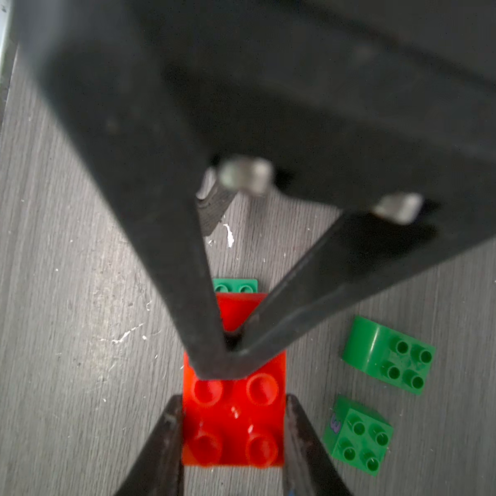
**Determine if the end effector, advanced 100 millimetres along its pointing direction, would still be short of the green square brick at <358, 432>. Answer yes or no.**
No.

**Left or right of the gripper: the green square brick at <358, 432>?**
Right.

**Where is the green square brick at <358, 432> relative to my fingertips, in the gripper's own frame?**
76 millimetres to the right / 88 millimetres down / 48 millimetres forward.

